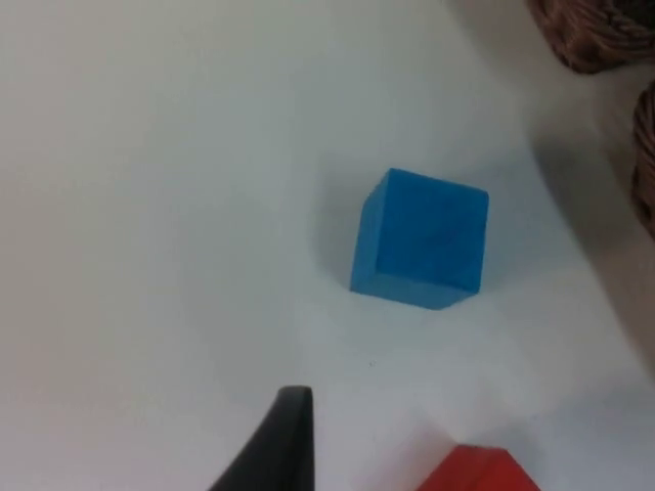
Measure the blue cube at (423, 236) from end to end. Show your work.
Real span: about 6.4 cm
Endpoints: (409, 303), (436, 179)
Span in pixels = sqrt((436 - 409)^2 + (303 - 179)^2) = 127 px
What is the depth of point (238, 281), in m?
0.310
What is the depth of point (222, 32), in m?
0.343
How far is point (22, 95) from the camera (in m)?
0.313
